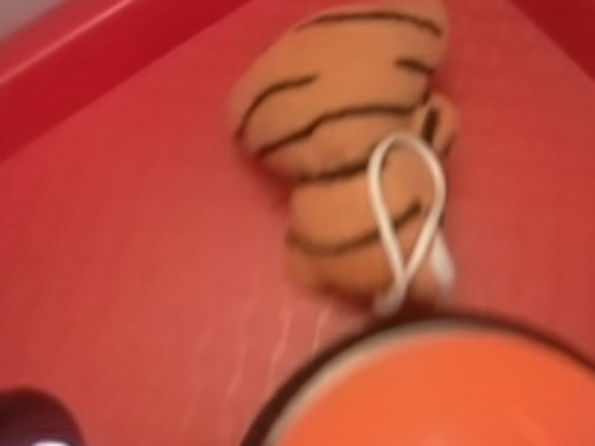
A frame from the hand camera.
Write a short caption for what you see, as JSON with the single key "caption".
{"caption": "An orange plush toy with dark stripes and a white loop lying in a red tray"}
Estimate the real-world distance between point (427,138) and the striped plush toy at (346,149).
roughly 1.7 centimeters
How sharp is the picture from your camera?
Rather blurry
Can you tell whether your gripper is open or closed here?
No, it's not clear from this view
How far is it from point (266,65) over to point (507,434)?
roughly 7.8 centimeters
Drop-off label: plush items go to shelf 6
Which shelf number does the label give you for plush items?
Shelf 6
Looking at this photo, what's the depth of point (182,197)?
roughly 16.2 centimeters
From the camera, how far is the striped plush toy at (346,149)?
roughly 13.0 centimeters
